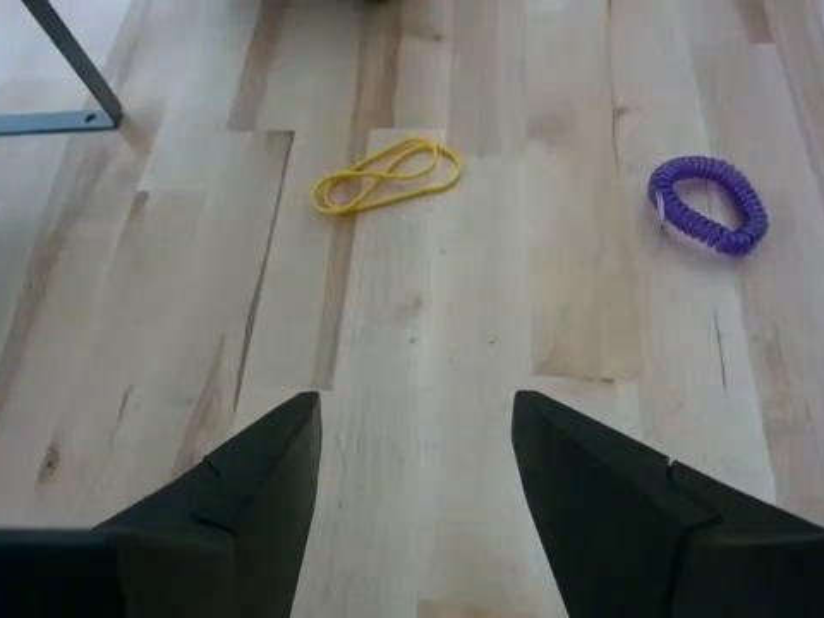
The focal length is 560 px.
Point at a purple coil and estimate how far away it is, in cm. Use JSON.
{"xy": [732, 241], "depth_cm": 24.3}
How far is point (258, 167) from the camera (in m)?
0.313
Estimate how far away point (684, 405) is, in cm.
22.7
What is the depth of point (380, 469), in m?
0.232
